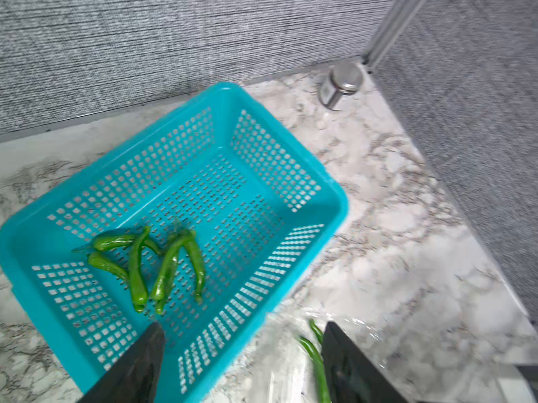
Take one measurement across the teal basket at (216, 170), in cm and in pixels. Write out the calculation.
Real size ≈ 26.4 cm
Edges: (112, 150), (247, 341)
Apparent size = √((247 − 112)² + (341 − 150)²) = 234 px
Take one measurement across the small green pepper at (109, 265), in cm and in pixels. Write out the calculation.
Real size ≈ 5.9 cm
Edges: (88, 255), (128, 275)
Apparent size = √((128 − 88)² + (275 − 255)²) = 45 px
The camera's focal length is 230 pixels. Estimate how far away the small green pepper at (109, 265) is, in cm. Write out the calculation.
Depth = focal length × real size ÷ apparent size = 230 × 5.9 ÷ 45 = 30.2 cm
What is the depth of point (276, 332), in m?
0.337
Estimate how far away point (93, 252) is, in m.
0.311
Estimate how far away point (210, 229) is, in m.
0.369
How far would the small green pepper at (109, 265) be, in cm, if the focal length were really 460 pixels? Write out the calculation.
Depth = focal length × real size ÷ apparent size = 460 × 5.9 ÷ 45 = 60.3 cm
